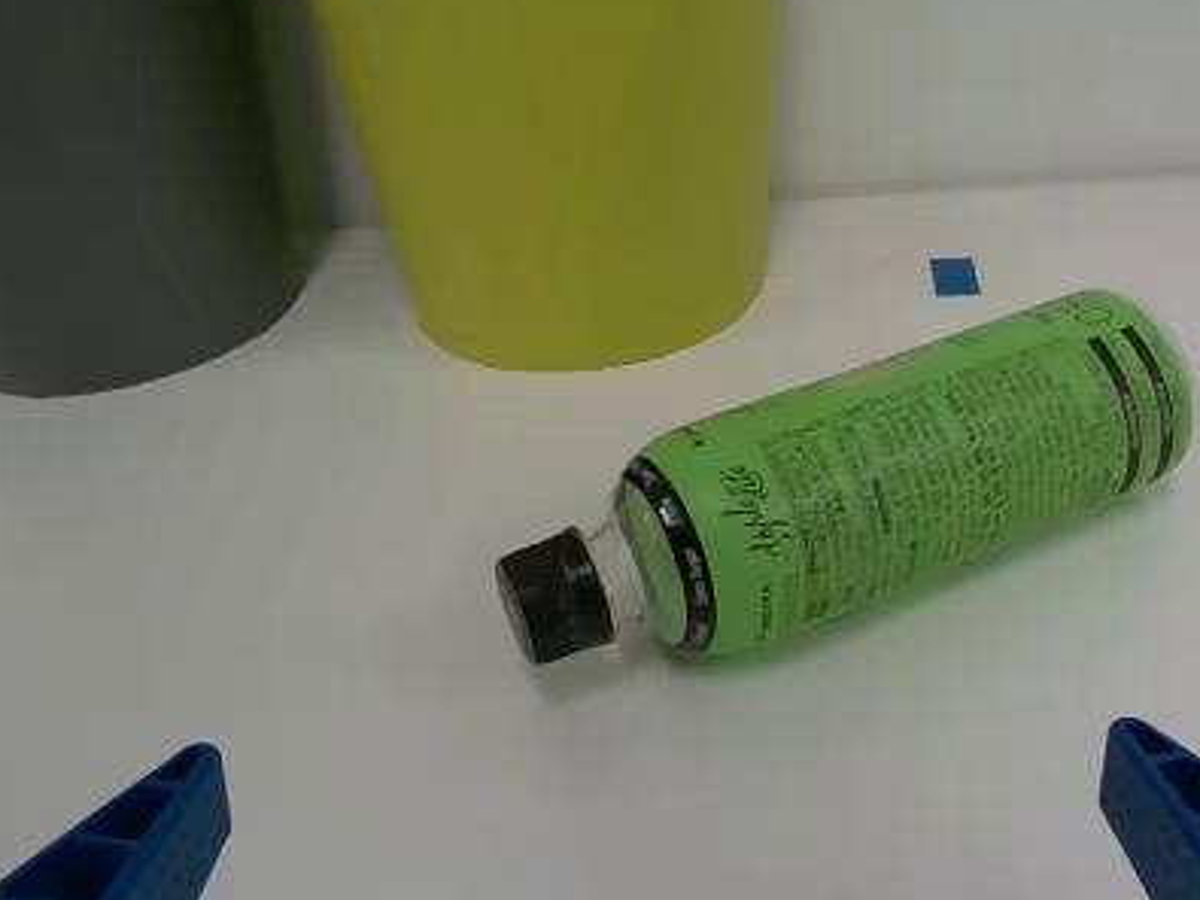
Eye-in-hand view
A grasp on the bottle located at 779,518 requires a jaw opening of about 2.4 inches.
